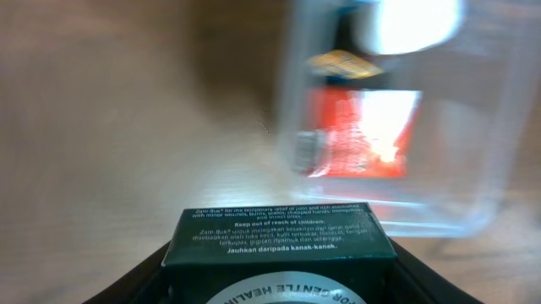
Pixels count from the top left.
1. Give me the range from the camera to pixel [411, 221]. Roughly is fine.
28 centimetres
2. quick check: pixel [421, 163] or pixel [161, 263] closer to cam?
pixel [161, 263]
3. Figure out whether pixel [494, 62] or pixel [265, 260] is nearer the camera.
pixel [265, 260]
